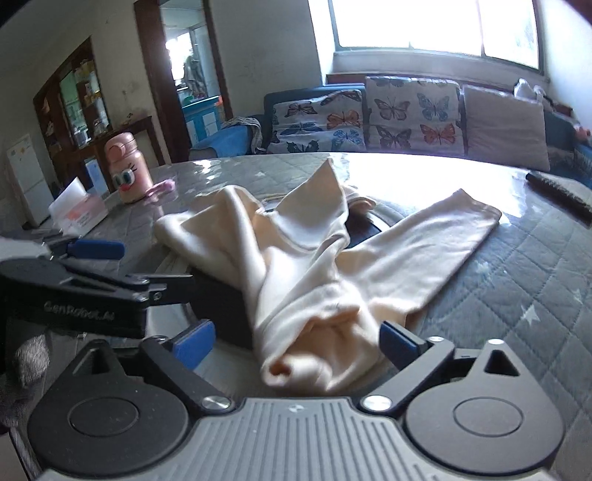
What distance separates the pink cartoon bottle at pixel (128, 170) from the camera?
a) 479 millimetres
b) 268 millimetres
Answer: a
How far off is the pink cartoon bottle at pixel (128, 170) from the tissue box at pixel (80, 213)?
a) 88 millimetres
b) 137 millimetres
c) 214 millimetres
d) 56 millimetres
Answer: b
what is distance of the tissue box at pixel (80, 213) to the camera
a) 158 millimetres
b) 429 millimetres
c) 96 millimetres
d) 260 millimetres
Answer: b
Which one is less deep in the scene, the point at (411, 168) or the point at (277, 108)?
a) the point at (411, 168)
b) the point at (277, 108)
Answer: a
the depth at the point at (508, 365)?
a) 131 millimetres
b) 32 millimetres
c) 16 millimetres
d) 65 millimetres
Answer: d
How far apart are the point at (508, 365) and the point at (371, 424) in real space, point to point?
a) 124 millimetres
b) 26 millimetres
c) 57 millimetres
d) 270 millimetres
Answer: c
